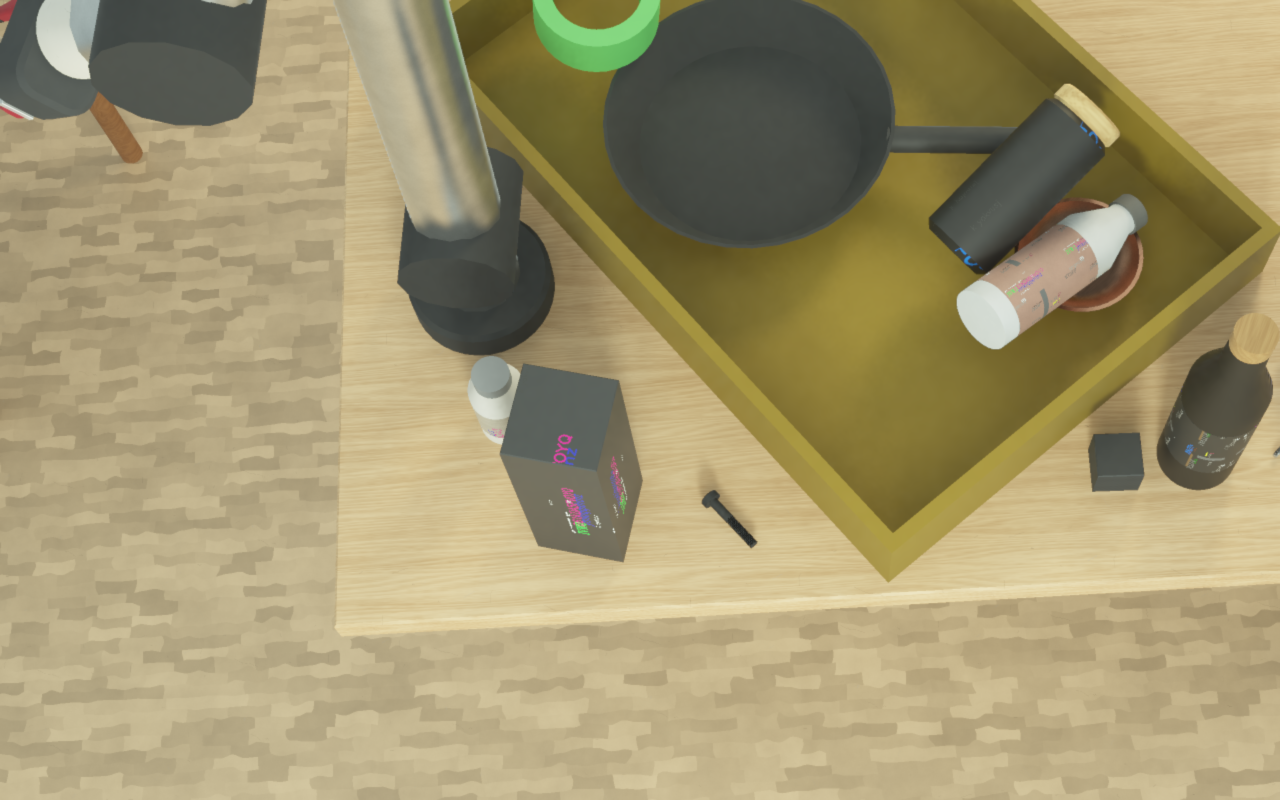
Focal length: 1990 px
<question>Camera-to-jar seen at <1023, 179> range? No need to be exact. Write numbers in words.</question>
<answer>one hundred fifty-two centimetres</answer>
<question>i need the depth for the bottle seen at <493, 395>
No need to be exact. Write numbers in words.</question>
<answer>one hundred fifty-two centimetres</answer>
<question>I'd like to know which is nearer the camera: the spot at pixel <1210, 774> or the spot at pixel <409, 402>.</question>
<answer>the spot at pixel <409, 402></answer>
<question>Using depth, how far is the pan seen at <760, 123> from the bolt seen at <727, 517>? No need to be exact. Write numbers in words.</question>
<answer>thirty-five centimetres</answer>
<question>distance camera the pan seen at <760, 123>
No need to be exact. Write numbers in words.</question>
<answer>one hundred sixty-eight centimetres</answer>
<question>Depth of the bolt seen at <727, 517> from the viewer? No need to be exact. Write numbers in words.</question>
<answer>one hundred fifty-four centimetres</answer>
